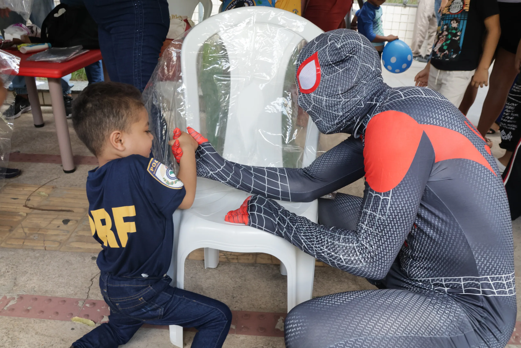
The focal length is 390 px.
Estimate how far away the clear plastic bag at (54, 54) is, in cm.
230.1
